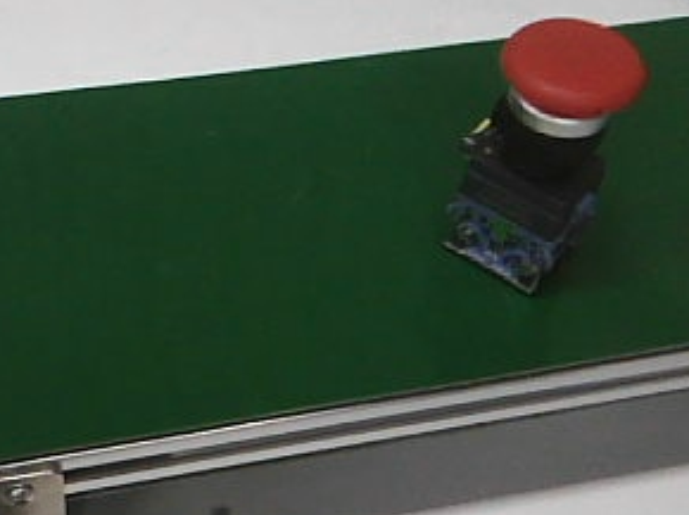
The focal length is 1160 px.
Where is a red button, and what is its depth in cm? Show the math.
Pixel: (573, 67)
Edge pixels: (502, 68), (645, 68)
Size in pixels = 645 - 502 = 143 px
Actual size ≈ 3.7 cm
Distance = focal length * actual size / size in pixels = 1160 * 3.7 / 143 = 30.0 cm
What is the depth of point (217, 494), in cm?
39.3
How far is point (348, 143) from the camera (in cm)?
40.1
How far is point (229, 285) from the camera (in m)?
0.360
